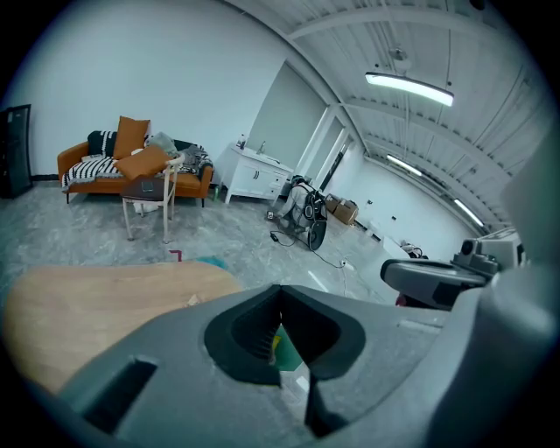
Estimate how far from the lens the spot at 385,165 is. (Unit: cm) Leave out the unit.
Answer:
401.5
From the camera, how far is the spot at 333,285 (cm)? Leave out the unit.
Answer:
136.8
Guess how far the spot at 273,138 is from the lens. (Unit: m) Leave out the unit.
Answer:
2.266
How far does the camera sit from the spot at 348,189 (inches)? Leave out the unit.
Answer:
206.4
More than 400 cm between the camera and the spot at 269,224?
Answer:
no
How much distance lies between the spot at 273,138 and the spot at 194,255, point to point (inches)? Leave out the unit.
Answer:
91.0
